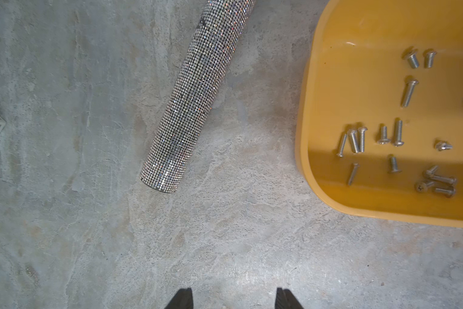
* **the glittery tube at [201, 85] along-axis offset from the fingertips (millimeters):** 131
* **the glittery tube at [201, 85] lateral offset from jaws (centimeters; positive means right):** -3.1
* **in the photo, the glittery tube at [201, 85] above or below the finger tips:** above
